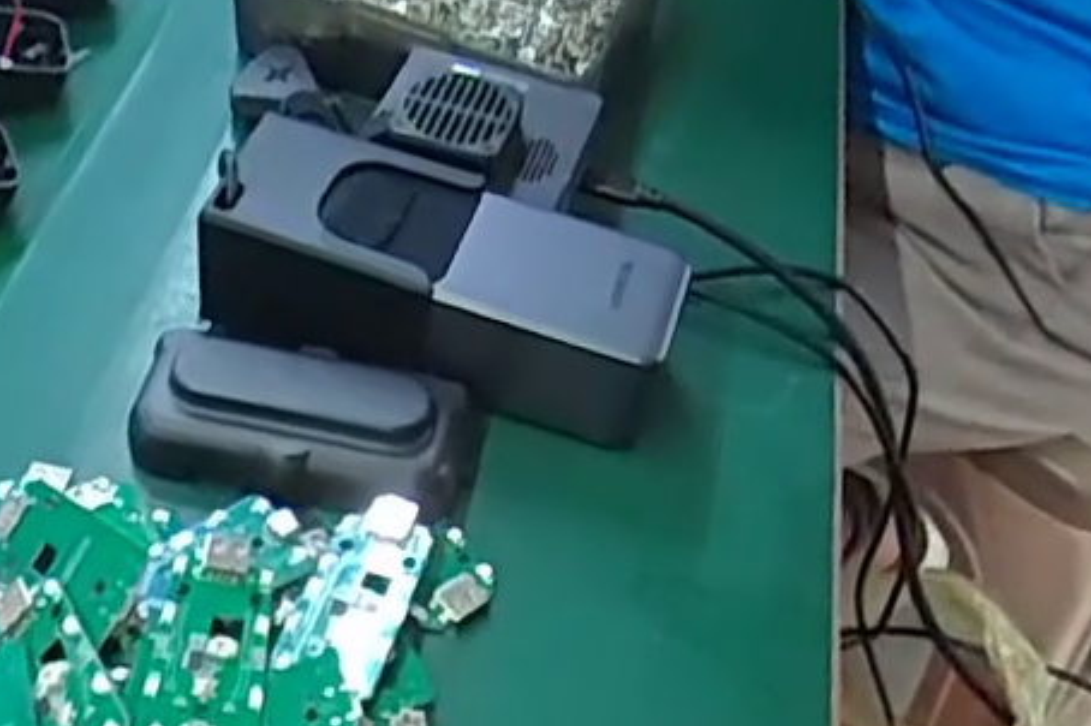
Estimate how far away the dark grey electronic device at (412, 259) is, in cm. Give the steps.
Edge pixels: (202, 209), (669, 349)
Actual span ≈ 16.5 cm
Span in pixels = √((669 - 202)² + (349 - 209)²) = 488 px
Focal length ≈ 1340 px
Distance = focal length · actual span / span in pixels = 1340 · 16.5 / 488 = 45.3 cm
